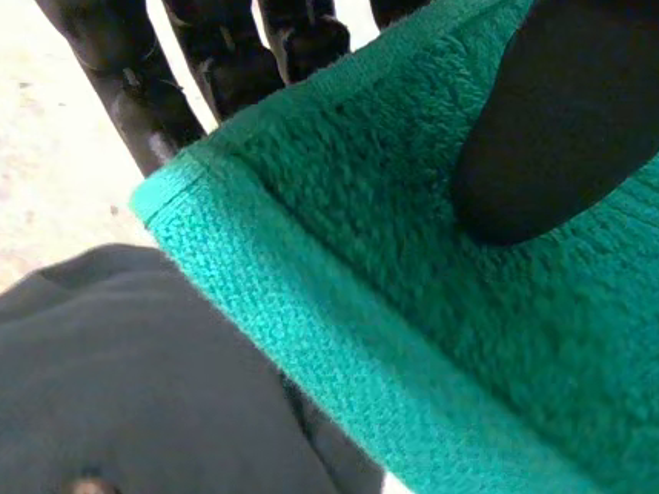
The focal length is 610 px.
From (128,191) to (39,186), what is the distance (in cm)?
7.0

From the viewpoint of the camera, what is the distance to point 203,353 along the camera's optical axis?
0.761ft

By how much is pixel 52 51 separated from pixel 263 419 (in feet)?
1.402

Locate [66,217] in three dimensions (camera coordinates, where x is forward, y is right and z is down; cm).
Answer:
(53.9, -22.4, -2.5)

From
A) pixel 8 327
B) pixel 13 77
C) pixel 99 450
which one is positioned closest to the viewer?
pixel 99 450

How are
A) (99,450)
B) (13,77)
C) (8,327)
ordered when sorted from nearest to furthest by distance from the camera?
(99,450) < (8,327) < (13,77)

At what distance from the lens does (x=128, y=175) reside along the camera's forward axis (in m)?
0.554

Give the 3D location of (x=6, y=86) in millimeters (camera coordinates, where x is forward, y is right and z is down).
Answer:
(509, -258, -129)

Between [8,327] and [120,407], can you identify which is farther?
[8,327]

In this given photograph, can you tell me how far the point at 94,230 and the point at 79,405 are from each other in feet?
1.220

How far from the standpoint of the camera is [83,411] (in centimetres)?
20.2

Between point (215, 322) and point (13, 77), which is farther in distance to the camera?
point (13, 77)

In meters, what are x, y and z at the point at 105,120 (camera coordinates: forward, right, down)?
(0.541, -0.192, -0.110)

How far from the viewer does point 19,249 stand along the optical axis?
52.7 cm

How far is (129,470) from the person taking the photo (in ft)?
0.609

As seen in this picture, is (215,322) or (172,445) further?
(215,322)

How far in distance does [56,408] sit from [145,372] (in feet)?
0.098

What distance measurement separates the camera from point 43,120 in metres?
0.522

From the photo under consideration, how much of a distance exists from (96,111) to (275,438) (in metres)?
0.415

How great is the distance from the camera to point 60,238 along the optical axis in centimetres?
53.9

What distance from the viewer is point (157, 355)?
228mm

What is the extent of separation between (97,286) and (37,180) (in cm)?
28.0

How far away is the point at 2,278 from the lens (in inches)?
20.68
